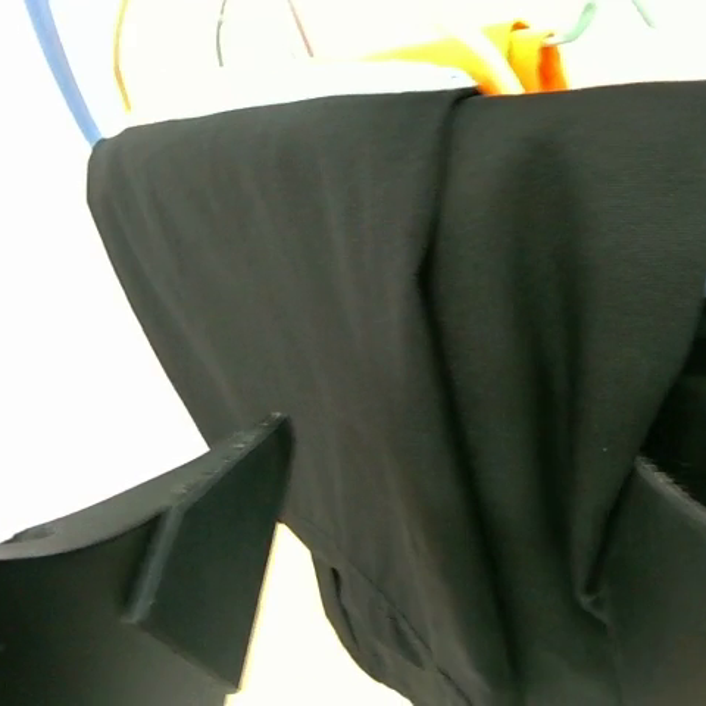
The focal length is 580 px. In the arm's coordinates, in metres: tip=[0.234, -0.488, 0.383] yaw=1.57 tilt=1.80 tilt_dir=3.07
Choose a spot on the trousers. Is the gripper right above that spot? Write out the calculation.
Trousers: pixel (508, 324)
Going straight down, the gripper lands at: (430, 427)
Gap right in the picture ≈ 0.027 m
Gap up in the picture ≈ -0.019 m, after correcting for the viewing angle (in raw pixels, the point is above the landing spot)
Picture right, in the arm's axes = (cos(yaw), sin(yaw)) = (cos(1.57), sin(1.57)) = (0.001, 1.000)
Picture up, in the arm's axes = (-sin(yaw), cos(yaw)) = (-1.000, 0.001)
Move = gap right · picture right + gap up · picture up = 0.027 · (0.001, 1.000) + (-0.019) · (-1.000, 0.001) = (0.019, 0.027) m
Target = tip + move = (0.234, -0.488) + (0.019, 0.027) = (0.253, -0.461) m
Distance to move = √(0.019² + 0.027²) = 0.033 m
Lined up (within 0.02 m)? 0.033 ≥ 0.02, so no
